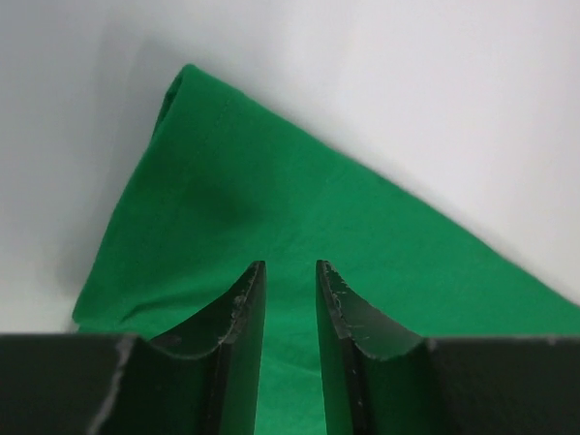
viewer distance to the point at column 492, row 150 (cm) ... 22
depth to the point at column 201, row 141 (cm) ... 15
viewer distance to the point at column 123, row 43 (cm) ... 14
